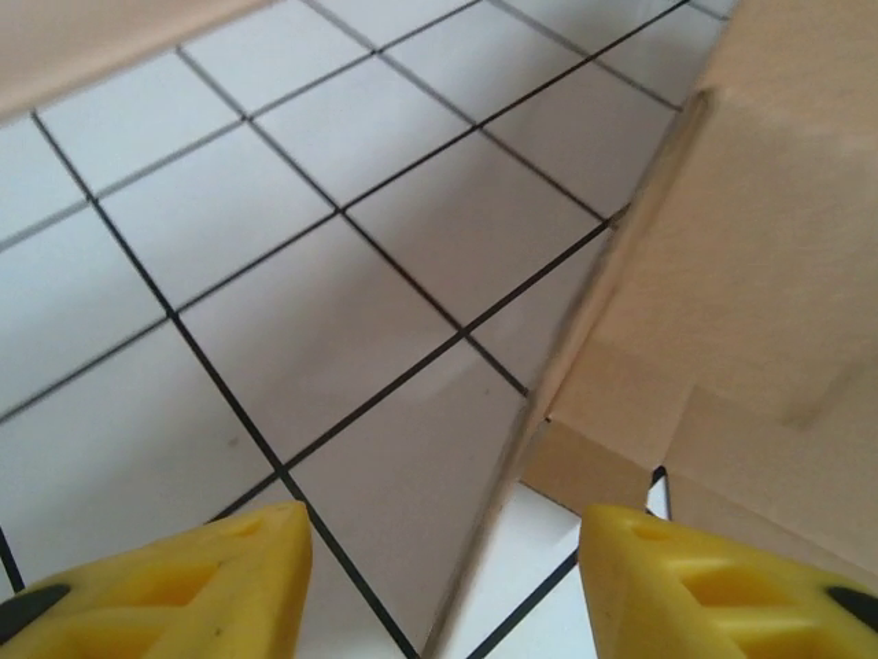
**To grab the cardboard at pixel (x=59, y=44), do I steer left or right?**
left

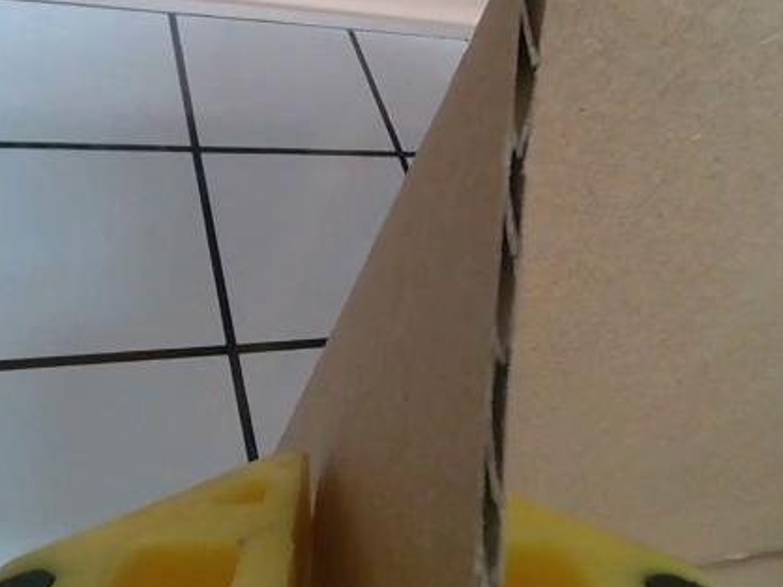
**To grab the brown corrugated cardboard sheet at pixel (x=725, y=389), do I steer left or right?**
right

